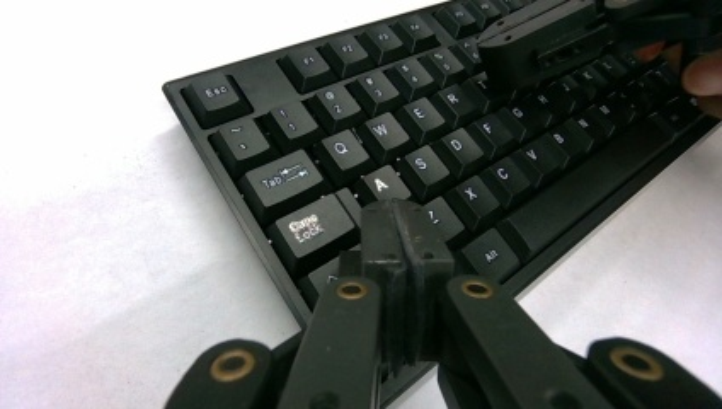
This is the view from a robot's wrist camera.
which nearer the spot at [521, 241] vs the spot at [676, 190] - The spot at [521, 241].
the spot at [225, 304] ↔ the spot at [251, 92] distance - 3.0 in.
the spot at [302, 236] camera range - 4.5 in.
